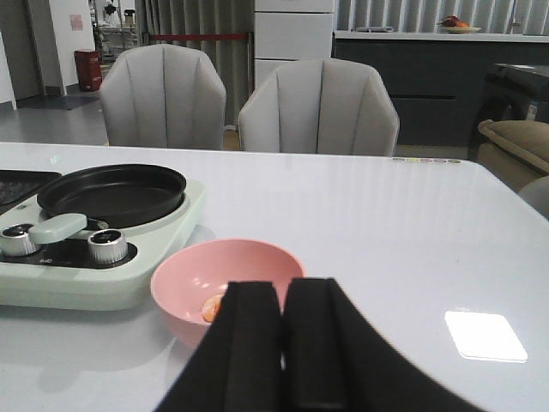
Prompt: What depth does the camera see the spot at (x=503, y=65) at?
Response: Close to 202.2 centimeters.

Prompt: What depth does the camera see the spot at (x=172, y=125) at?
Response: Close to 179.6 centimeters.

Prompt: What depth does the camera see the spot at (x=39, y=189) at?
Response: Close to 54.0 centimeters.

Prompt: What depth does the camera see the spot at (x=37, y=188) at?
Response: Close to 54.1 centimeters.

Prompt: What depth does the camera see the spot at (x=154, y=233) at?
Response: Close to 44.0 centimeters.

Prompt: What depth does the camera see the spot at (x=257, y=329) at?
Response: Close to 8.9 centimeters.

